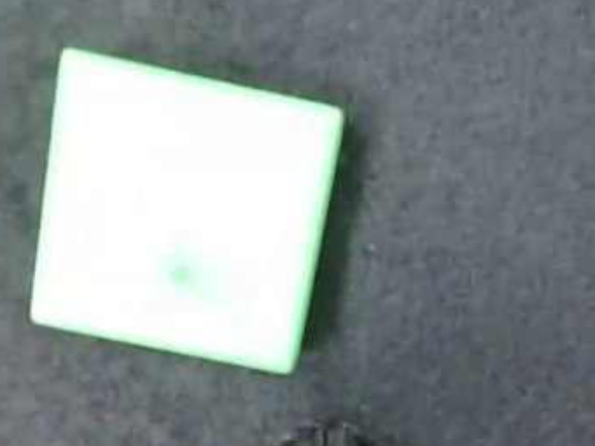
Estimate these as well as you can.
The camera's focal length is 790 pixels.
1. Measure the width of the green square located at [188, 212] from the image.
3.6 cm
